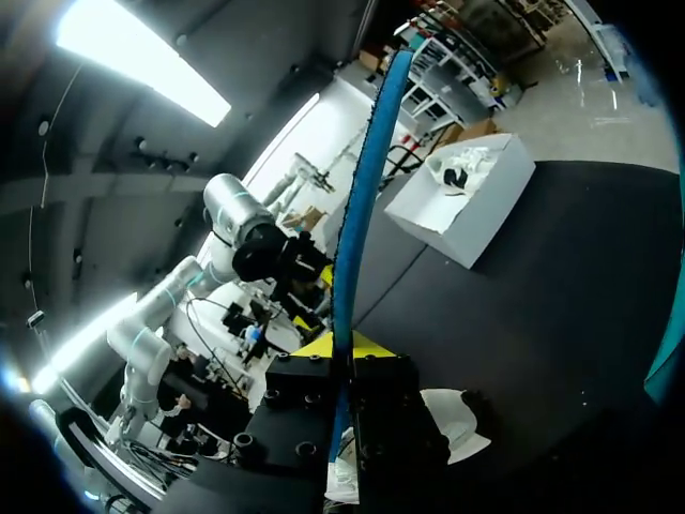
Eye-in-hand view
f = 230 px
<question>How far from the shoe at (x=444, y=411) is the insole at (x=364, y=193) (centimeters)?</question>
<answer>Roughly 20.4 centimeters.</answer>
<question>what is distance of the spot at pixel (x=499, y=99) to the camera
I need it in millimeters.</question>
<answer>The spot at pixel (x=499, y=99) sits about 2031 millimeters away.</answer>
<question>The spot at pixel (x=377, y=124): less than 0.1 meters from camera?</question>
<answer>Yes.</answer>
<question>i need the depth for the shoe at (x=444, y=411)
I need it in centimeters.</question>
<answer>The depth is 15.5 centimeters.</answer>
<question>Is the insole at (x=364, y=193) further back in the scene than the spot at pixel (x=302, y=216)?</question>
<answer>No.</answer>
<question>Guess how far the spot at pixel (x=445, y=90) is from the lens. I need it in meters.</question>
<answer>2.313 meters, roughly.</answer>
